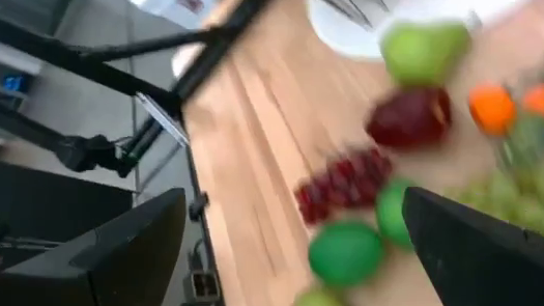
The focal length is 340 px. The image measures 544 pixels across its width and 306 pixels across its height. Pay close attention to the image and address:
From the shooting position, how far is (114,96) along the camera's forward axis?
3587 millimetres

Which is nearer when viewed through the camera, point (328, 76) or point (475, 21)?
point (475, 21)

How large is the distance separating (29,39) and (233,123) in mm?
382

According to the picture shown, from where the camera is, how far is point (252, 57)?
2.091ft

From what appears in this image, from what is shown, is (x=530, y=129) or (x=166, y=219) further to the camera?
(x=530, y=129)

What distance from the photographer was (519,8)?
33.9 centimetres

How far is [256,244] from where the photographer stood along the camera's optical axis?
0.502 metres

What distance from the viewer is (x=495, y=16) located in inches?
13.77

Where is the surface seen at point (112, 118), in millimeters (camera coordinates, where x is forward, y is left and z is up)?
(3452, 1681, 359)

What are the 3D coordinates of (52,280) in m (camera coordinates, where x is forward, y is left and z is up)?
(0.049, 0.033, -0.019)

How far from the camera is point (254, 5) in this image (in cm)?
64.5

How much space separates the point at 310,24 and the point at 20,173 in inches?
93.42

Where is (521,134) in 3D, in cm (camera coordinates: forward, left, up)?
(26.6, -19.6, 1.5)

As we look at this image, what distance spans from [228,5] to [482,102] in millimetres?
592

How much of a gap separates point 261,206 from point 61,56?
0.459 metres

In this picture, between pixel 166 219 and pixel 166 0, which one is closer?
pixel 166 219

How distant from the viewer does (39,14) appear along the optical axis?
15.416ft

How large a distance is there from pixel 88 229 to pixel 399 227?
2.394 m

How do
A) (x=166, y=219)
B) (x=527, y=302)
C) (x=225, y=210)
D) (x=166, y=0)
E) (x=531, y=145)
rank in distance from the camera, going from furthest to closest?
(x=166, y=0) → (x=225, y=210) → (x=531, y=145) → (x=166, y=219) → (x=527, y=302)

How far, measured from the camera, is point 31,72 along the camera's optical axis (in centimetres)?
527.1

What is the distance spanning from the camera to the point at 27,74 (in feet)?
17.129

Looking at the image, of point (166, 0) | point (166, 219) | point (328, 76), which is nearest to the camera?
point (166, 219)

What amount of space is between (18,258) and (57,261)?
233.4cm
